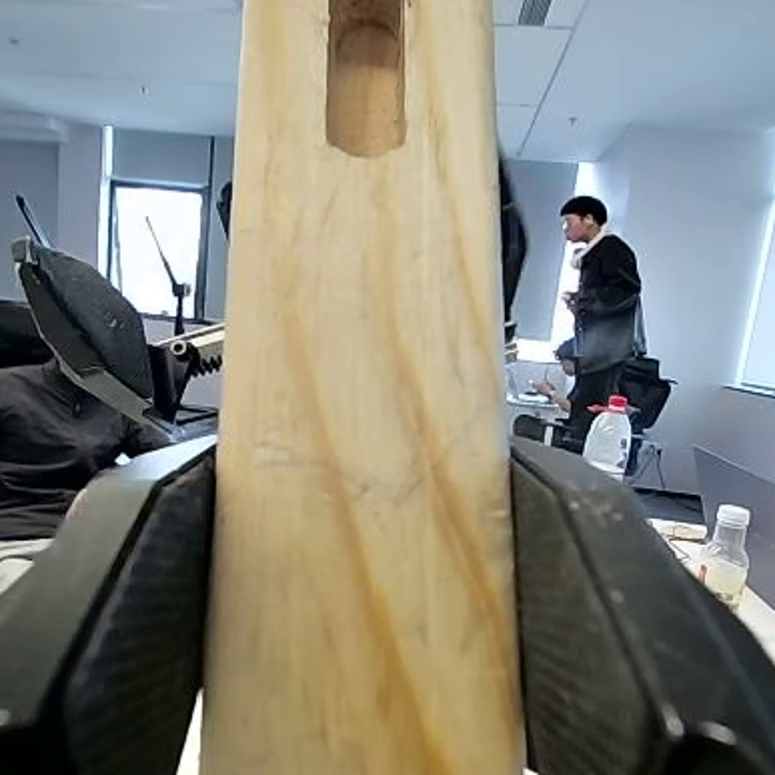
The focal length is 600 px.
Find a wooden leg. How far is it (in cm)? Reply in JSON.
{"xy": [361, 707], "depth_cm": 7.4}
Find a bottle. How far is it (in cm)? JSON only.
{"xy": [721, 567], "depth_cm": 88.5}
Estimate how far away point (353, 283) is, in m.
0.083
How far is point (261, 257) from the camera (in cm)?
8.5
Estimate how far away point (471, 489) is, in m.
0.079
